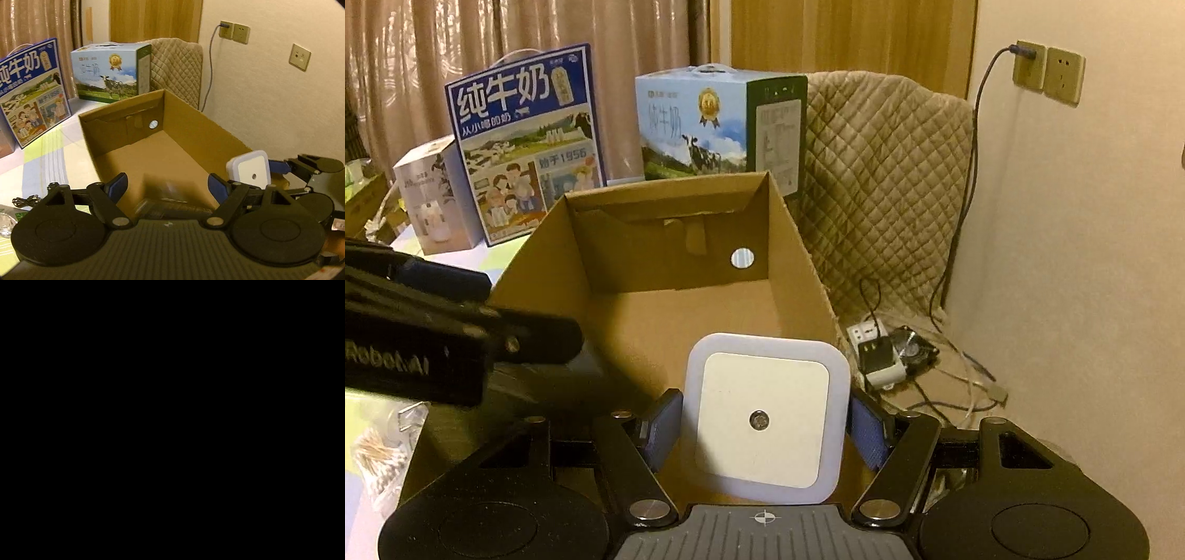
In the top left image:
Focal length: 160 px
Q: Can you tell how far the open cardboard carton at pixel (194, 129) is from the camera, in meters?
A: Around 0.340 m
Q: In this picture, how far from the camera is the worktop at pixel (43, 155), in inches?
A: Around 13.7 in
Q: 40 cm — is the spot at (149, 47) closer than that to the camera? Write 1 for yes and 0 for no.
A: 0
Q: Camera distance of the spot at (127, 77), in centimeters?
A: Around 46.3 cm
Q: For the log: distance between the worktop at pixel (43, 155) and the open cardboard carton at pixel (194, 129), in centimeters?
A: Around 40.8 cm
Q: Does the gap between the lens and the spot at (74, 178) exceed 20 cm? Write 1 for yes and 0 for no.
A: 1
